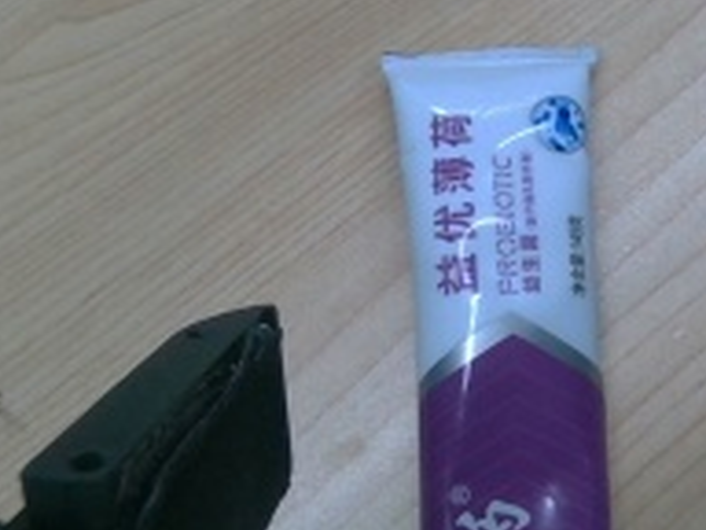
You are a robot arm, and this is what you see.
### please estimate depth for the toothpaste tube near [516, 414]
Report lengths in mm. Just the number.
143

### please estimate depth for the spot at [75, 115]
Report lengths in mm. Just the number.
204

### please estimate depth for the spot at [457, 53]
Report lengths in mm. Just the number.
183

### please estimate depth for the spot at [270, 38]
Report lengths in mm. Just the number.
196

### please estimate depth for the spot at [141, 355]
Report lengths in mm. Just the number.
185

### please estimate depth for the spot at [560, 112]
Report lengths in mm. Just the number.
161

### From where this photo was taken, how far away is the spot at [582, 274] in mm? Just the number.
152

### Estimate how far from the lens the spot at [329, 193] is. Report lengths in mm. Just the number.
183

